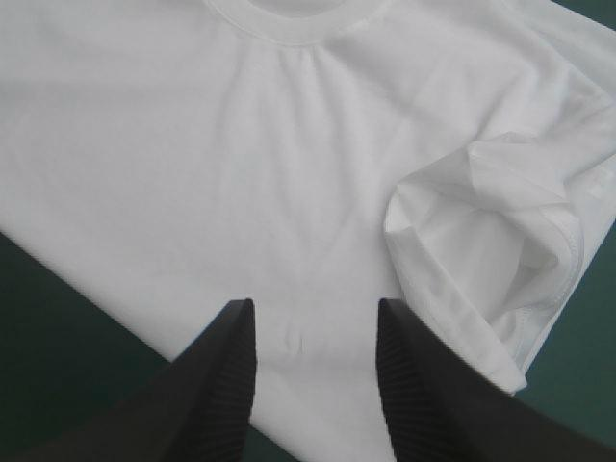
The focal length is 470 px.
The z-distance from the camera to the rumpled sleeve seen at (490, 221) is 11.8 inches.
The camera is separated from the spot at pixel (259, 188) by 12.5 inches.
The spot at pixel (65, 335) sits 12.1 inches from the camera.
The image puts the spot at pixel (265, 341) at a depth of 11.5 inches.
